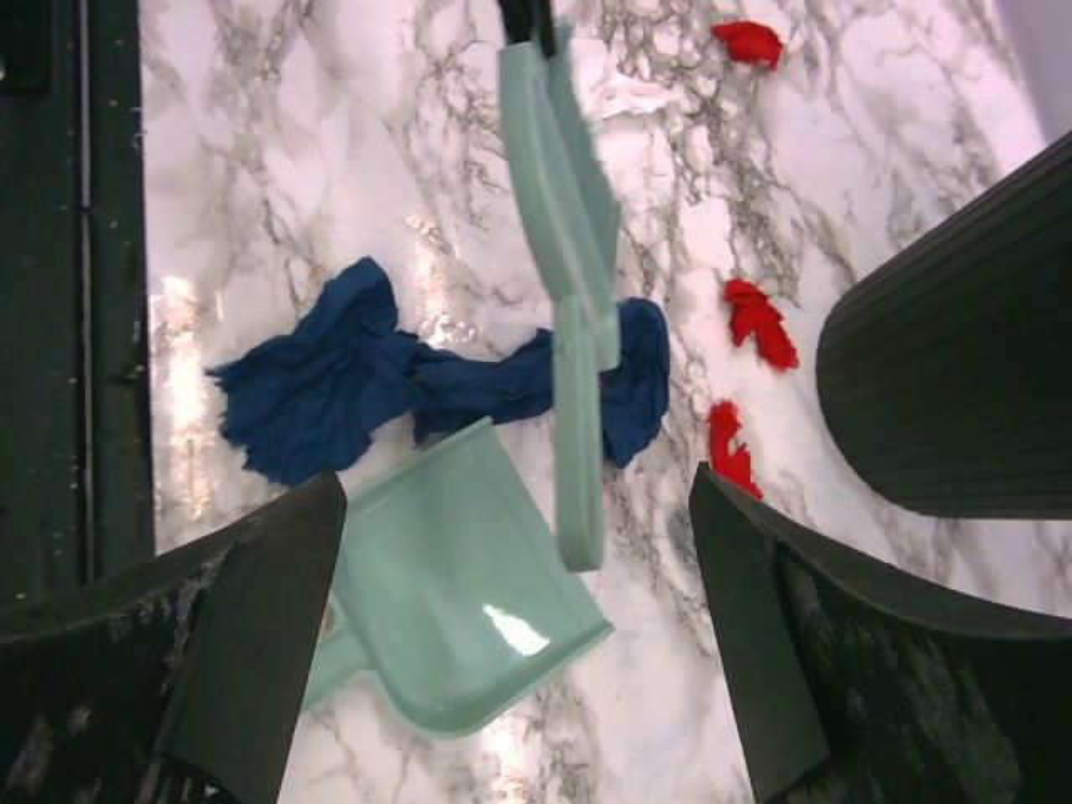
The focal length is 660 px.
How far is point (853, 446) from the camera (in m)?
0.433
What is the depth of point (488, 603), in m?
0.370
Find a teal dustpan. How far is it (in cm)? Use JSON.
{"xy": [459, 610], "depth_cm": 36.5}
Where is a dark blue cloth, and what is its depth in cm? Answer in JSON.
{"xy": [310, 394], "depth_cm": 36.4}
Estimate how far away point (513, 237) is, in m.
0.429
